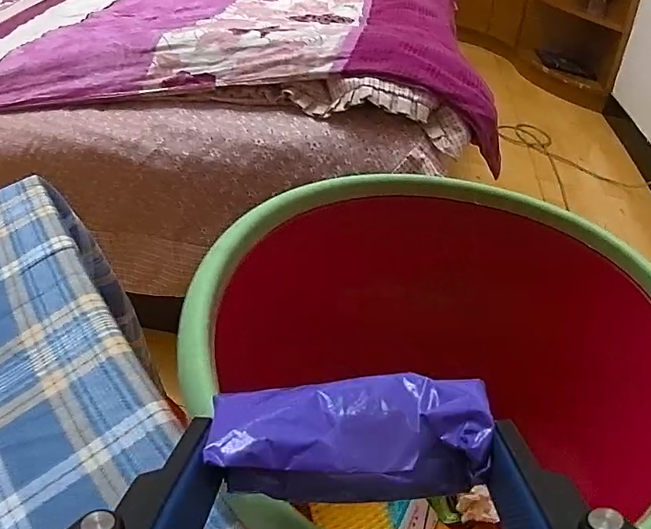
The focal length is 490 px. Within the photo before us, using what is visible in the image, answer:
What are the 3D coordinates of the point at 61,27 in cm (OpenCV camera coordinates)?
(-62.6, -56.4, 91.5)

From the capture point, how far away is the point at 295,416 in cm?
11.1

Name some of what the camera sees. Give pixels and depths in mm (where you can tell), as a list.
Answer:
- bin (197, 324): 187 mm
- crumpled tissue (476, 501)
- purple bag (354, 434): 108 mm

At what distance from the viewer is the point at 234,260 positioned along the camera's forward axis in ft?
0.724

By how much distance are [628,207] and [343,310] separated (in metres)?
1.466

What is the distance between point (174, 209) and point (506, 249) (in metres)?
0.485

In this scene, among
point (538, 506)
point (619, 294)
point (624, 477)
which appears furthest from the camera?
point (619, 294)

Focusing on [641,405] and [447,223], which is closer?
[641,405]

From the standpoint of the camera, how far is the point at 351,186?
0.277 metres

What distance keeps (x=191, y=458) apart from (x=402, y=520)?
0.277 m

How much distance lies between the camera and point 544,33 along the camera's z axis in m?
2.165

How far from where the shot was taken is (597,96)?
6.397ft

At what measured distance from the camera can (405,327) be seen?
345 mm

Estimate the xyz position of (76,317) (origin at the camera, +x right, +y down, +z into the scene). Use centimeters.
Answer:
(-13.4, 2.6, 23.4)

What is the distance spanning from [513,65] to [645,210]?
130.5 cm

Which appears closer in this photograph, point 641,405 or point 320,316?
point 641,405

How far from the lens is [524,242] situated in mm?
287

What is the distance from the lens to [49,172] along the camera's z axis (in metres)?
0.648
